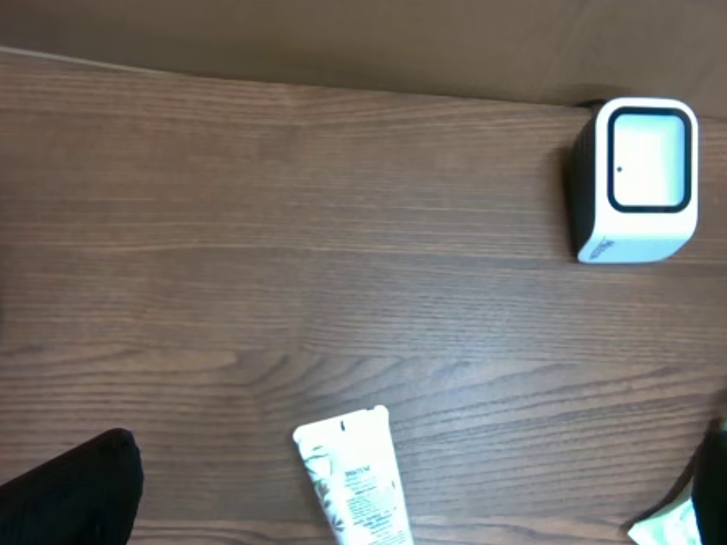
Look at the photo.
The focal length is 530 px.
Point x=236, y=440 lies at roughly 0.410m from the camera.
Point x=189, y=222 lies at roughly 0.461m from the camera.
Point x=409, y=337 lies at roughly 0.438m from the camera.
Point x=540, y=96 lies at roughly 0.506m from the camera.
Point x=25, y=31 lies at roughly 0.489m from the camera.
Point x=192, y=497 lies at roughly 0.397m from the camera.
